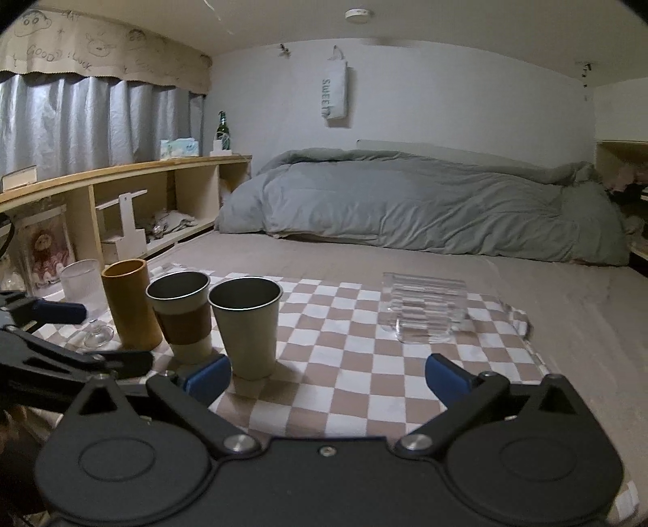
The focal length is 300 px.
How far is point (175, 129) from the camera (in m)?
1.231
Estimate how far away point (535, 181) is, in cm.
119.9
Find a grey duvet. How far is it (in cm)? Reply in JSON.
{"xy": [397, 200], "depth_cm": 112.5}
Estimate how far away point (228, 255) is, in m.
0.948
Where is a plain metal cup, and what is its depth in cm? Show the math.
Pixel: (262, 293)
Edges: (237, 376), (247, 276)
Apparent span = √((247 − 237)² + (376 − 276)²) = 100 px
Real span ≈ 12.0 cm
Depth = focal length × real span / apparent span = 300 × 12.0 / 100 = 36.0 cm
